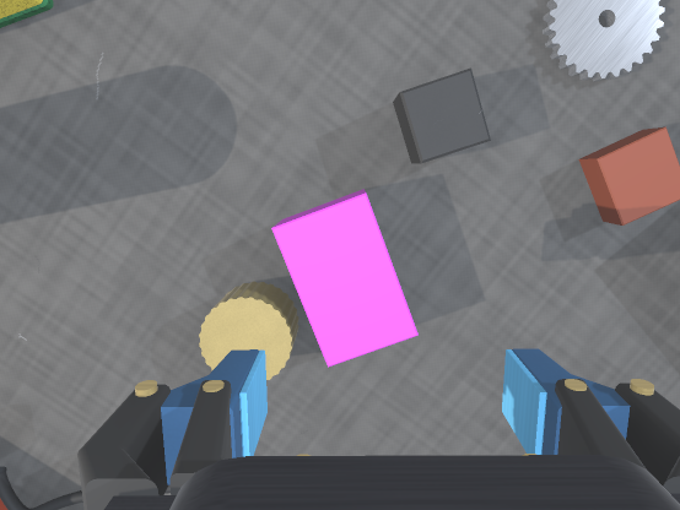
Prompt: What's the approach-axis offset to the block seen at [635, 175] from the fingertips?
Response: 3.5 in

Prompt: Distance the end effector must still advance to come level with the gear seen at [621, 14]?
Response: 4.0 in

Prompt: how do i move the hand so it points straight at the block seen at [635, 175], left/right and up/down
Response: 4.9 in right; 2.1 in up

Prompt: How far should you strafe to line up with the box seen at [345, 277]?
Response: 0.5 in left

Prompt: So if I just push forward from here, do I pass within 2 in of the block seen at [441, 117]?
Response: no

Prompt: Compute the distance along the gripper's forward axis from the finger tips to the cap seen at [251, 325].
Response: 3.1 in

